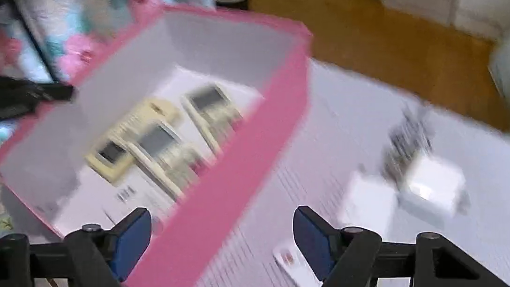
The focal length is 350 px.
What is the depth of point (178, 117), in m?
0.424
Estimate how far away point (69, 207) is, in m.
0.366
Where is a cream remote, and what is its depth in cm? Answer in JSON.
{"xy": [108, 158], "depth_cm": 38.6}
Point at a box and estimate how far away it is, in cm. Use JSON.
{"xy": [257, 56], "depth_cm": 39.7}
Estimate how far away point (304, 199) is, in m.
0.331
